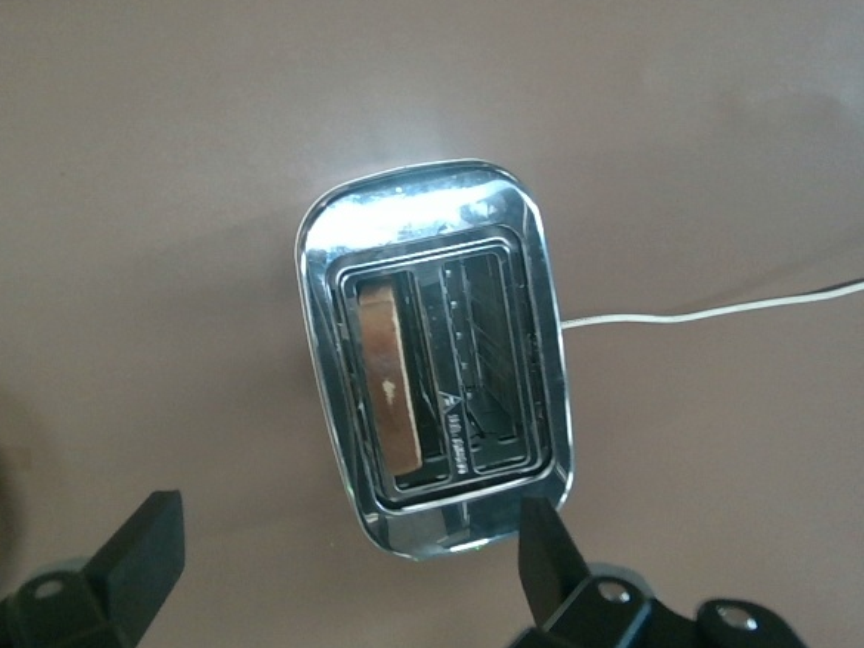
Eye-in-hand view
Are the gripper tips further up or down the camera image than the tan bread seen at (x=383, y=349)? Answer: Down.
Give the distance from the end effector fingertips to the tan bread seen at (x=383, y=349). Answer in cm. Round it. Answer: Approximately 15cm.
